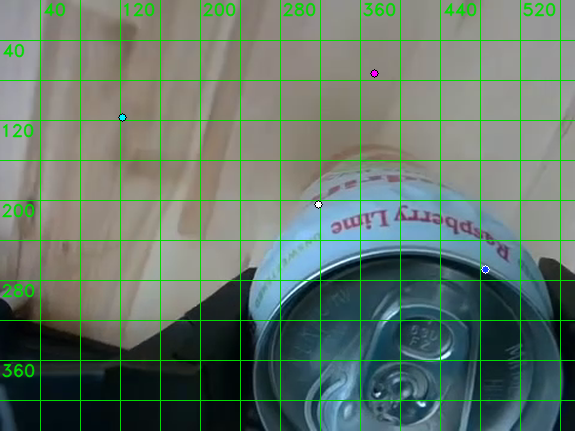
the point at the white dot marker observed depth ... 90 millimetres
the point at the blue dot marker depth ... 66 millimetres
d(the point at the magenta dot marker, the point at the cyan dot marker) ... 135 millimetres
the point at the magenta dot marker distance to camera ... 201 millimetres
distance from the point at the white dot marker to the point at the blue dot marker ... 39 millimetres
